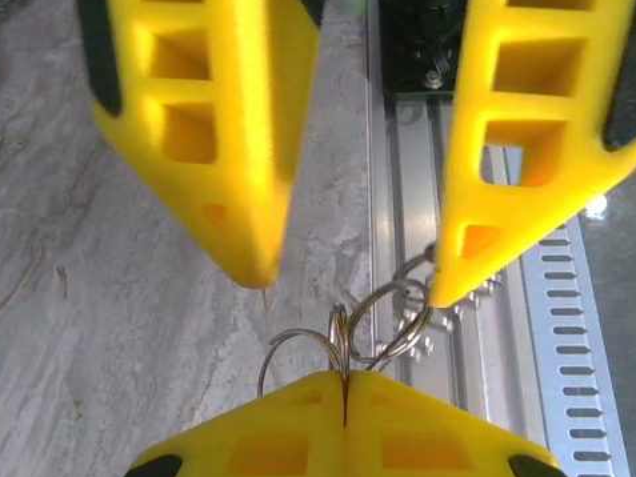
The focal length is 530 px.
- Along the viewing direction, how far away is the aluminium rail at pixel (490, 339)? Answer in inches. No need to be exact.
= 12
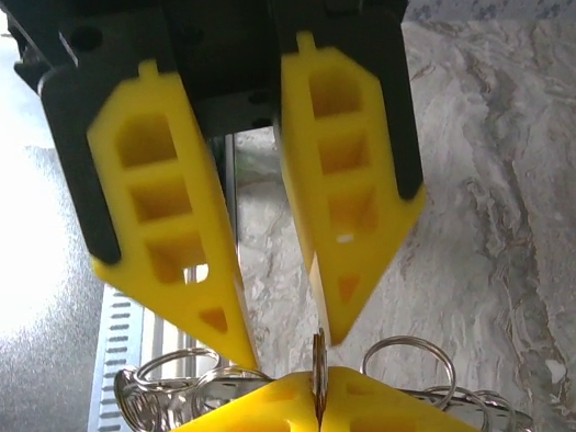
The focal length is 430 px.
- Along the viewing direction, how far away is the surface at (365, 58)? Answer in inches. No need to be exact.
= 3
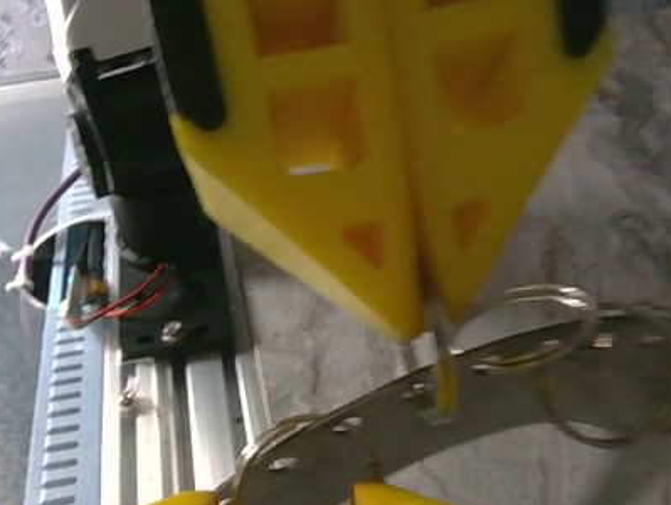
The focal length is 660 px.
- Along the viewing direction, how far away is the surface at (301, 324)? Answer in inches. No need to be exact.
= 16
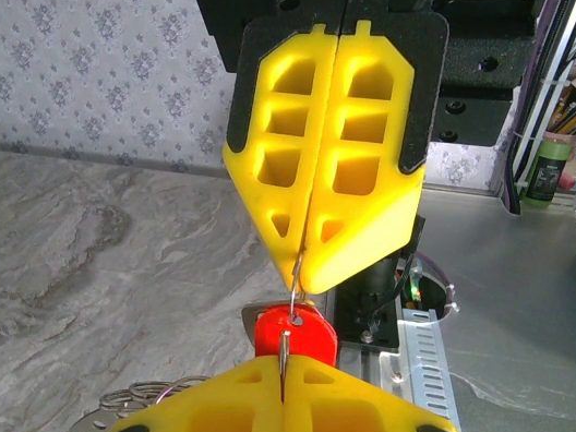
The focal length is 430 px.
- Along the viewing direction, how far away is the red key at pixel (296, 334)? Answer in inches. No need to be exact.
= 4
